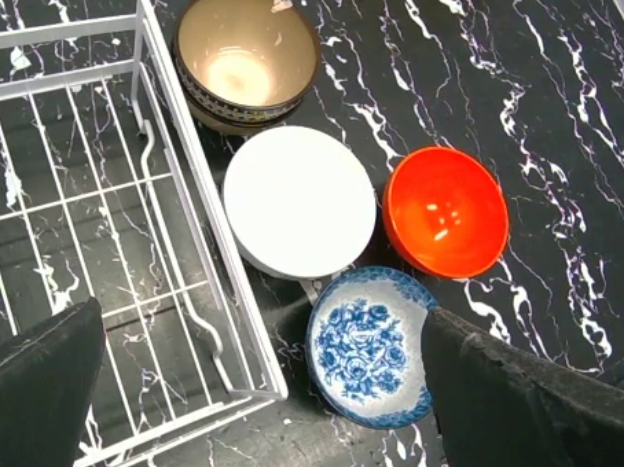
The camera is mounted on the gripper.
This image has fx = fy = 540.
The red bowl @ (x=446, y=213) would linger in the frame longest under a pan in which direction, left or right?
Right
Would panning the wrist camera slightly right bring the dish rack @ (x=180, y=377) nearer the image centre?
No
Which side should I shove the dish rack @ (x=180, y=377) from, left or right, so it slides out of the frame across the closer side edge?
Right
